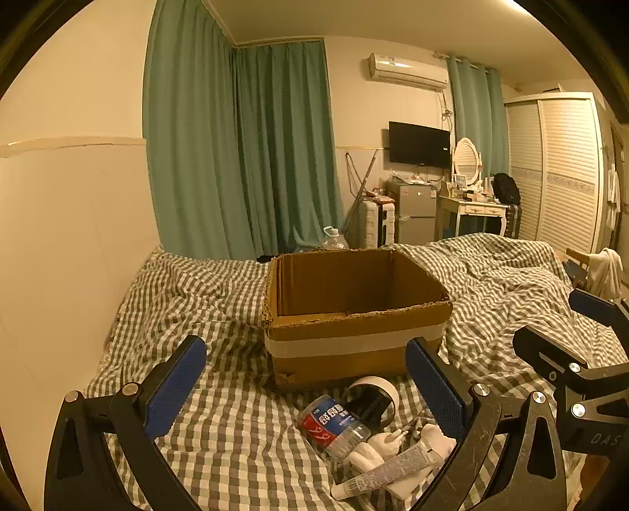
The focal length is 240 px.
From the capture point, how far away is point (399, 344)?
0.311m

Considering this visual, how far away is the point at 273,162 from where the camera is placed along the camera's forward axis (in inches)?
86.97

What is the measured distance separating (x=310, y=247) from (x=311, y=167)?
0.777 metres

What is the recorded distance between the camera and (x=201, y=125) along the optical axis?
123.7cm

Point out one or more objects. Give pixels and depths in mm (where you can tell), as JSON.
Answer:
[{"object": "white-rimmed dark cup", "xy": [372, 397], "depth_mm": 285}, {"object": "plastic water bottle", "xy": [334, 427]}, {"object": "grey tube", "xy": [387, 470], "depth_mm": 171}]

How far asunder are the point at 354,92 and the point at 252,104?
1035 mm

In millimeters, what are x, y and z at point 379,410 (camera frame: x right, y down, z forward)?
(97, 186, 270)

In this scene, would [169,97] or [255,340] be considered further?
[169,97]

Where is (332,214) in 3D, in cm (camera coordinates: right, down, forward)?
(27.0, -54.2, 235.8)

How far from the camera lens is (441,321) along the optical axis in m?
0.311

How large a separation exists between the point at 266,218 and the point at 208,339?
85.32 inches

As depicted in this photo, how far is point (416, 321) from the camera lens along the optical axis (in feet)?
0.986

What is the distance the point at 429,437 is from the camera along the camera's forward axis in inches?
7.70

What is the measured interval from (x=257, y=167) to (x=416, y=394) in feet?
7.772

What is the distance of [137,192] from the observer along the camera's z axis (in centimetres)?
66.4

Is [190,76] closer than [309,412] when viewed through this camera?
No

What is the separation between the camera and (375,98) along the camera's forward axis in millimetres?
1913

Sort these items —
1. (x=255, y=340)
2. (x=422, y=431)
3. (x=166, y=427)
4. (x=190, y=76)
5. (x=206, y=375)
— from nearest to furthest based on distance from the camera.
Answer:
1. (x=166, y=427)
2. (x=422, y=431)
3. (x=206, y=375)
4. (x=255, y=340)
5. (x=190, y=76)
